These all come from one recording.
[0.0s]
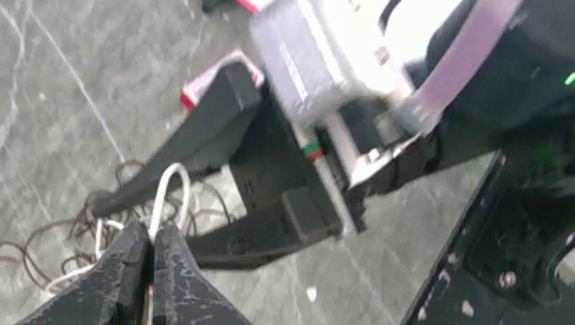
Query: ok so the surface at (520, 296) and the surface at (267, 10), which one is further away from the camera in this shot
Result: the surface at (520, 296)
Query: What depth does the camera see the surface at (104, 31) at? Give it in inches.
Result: 20.3 in
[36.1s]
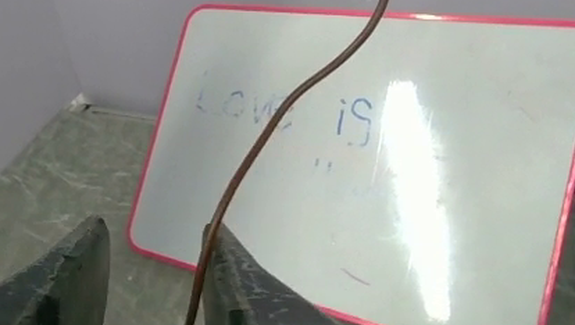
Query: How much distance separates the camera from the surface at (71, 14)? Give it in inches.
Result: 33.4 in
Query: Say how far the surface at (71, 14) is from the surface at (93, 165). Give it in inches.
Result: 9.4 in
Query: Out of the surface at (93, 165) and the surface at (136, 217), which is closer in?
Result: the surface at (136, 217)
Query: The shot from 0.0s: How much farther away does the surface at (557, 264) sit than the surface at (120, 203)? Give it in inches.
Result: 10.9 in
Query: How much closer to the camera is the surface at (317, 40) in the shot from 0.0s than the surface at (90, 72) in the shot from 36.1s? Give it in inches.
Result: 28.6 in
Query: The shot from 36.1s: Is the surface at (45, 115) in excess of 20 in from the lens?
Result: yes
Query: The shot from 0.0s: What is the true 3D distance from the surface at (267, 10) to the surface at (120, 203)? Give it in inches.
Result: 5.4 in
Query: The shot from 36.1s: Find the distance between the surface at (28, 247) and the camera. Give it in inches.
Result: 26.8 in
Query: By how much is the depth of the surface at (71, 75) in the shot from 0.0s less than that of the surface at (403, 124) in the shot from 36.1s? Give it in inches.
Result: 3.8 in
